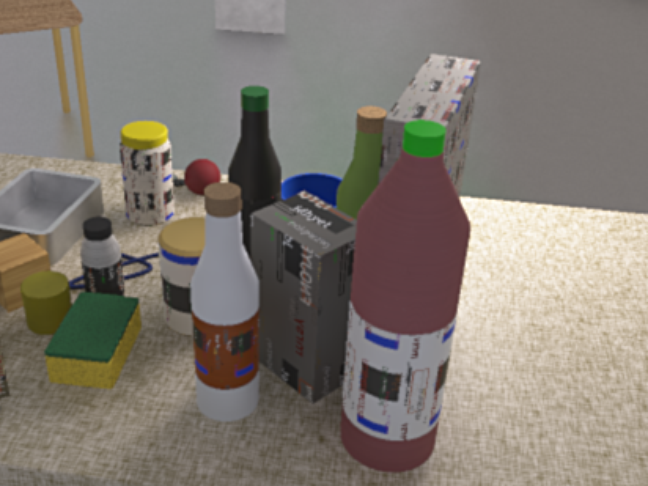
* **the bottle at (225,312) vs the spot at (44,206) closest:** bottle at (225,312)
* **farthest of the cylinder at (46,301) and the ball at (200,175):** ball
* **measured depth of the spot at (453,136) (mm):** 701
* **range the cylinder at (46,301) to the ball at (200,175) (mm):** 322
